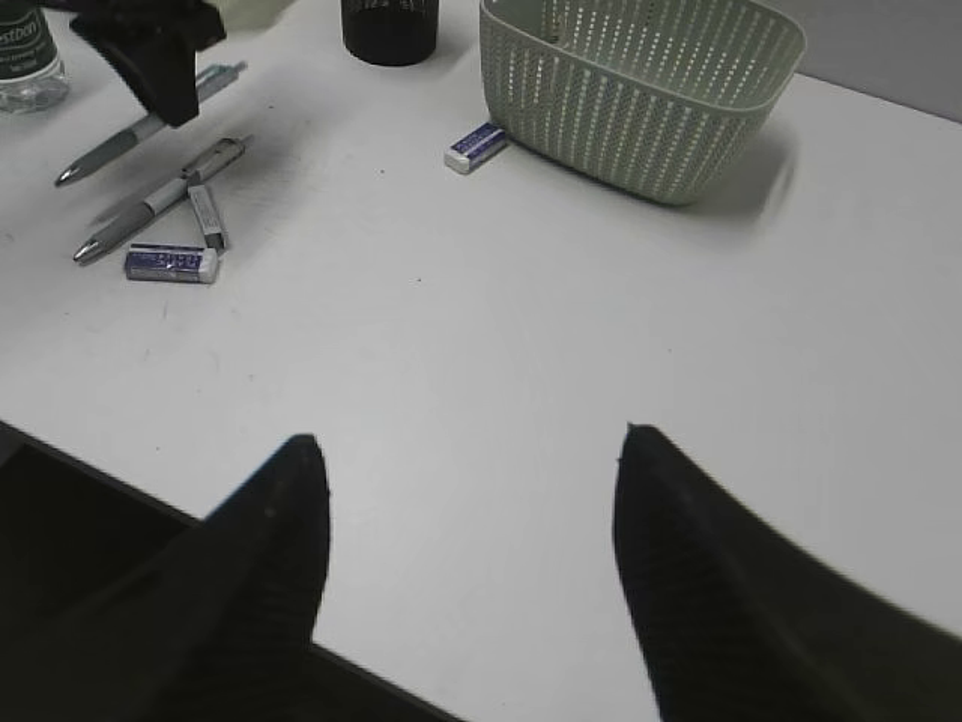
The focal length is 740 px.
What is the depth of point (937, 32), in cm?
56.9
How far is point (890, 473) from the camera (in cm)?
39.5
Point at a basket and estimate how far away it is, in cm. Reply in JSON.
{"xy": [641, 92], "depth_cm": 44.8}
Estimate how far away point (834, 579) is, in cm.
7.8
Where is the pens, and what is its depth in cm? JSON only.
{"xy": [161, 200], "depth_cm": 46.2}
